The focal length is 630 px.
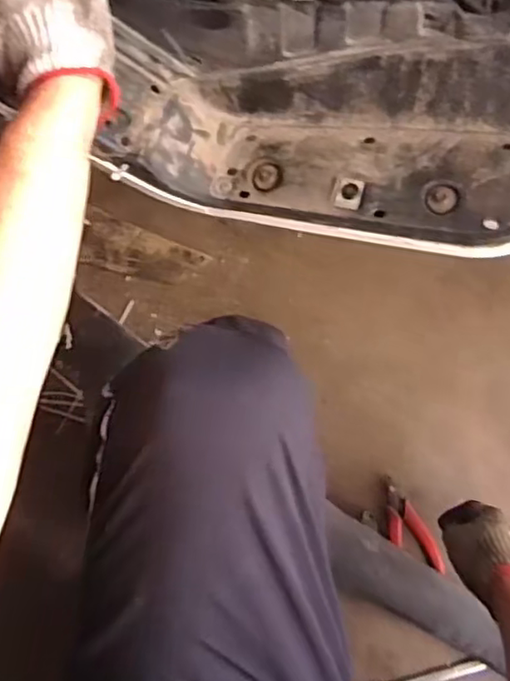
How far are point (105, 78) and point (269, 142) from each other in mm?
206

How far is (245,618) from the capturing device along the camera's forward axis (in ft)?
1.259

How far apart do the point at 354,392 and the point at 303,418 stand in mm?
431

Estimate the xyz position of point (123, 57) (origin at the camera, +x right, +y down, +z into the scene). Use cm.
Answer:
(-11.2, -24.3, 53.0)

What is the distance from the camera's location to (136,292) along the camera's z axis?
2.865 ft

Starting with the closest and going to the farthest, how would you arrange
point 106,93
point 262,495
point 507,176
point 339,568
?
point 262,495 < point 106,93 < point 507,176 < point 339,568

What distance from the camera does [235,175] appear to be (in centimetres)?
58.0

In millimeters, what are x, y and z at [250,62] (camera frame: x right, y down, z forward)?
(-4, -238, 524)

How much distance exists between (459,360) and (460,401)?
0.178 ft

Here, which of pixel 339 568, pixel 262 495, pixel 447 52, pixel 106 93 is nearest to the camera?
pixel 262 495

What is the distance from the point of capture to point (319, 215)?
54.3 cm

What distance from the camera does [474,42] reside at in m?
0.458

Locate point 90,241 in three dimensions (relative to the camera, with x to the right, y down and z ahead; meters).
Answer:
(-0.224, -0.137, 0.870)

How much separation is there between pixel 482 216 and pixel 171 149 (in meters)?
0.276

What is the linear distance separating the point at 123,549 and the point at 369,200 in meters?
0.345

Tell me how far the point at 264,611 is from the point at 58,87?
338mm

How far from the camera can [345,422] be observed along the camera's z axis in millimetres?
804

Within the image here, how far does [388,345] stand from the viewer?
0.830m

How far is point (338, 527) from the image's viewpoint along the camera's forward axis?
748mm

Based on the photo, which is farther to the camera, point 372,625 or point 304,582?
point 372,625

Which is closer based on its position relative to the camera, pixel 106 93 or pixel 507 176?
pixel 106 93

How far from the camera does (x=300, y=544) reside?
1.285ft

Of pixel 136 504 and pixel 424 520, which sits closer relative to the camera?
pixel 136 504
